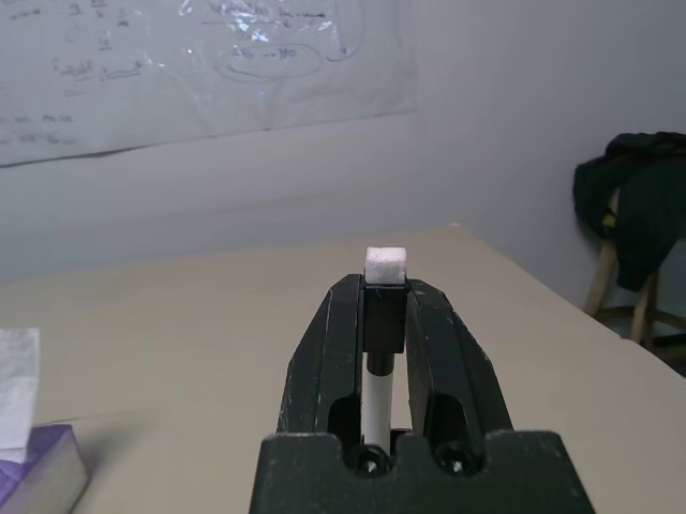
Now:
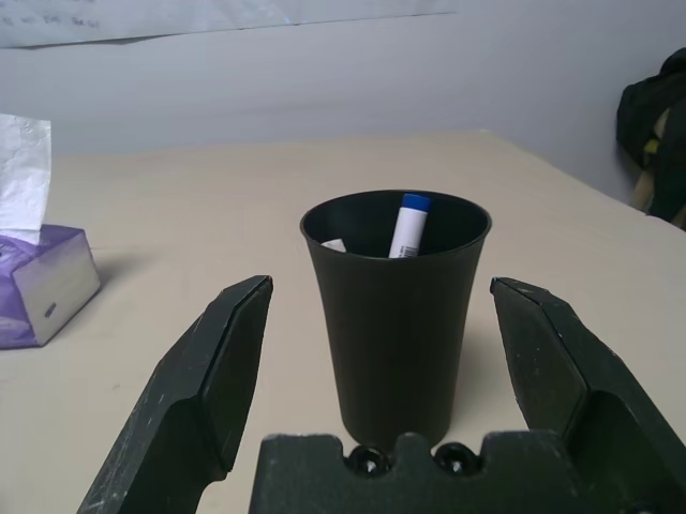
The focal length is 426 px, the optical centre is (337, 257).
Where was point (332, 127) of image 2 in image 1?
[308, 221]
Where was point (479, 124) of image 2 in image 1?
[448, 208]
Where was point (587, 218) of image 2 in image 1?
[567, 346]
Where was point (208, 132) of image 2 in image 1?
[186, 233]
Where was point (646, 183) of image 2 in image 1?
[609, 252]
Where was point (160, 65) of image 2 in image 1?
[136, 174]
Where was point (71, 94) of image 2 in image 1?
[47, 206]
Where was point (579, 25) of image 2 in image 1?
[527, 116]
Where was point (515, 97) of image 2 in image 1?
[478, 182]
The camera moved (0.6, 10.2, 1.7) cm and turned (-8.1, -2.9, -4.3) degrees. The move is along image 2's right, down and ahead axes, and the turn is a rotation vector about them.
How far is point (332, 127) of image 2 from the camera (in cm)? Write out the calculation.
Match in image 1: (308, 221)
Lens distortion: small
Corrected for the turn = (308, 221) rotated by (8.1, 2.9, 4.3) degrees = (334, 158)
Shift in y = 158 - 127 = 31 px
Pixels from centre = 158 - 257 = -99 px
Depth = (focal length * move down - pixels from centre * move ahead) / shift = (426 * 10.2 - (-99) * 1.7) / 31 = (4345.2 - (-168.3)) / 31 = 4513.5 / 31 = 145.6 cm
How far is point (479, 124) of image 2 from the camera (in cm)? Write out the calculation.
Match in image 1: (448, 208)
Lens distortion: small
Corrected for the turn = (448, 208) rotated by (8.1, 2.9, 4.3) degrees = (480, 154)
Shift in y = 154 - 124 = 30 px
Pixels from centre = 154 - 257 = -103 px
Depth = (focal length * move down - pixels from centre * move ahead) / shift = (426 * 10.2 - (-103) * 1.7) / 30 = (4345.2 - (-175.1)) / 30 = 4520.3 / 30 = 150.7 cm
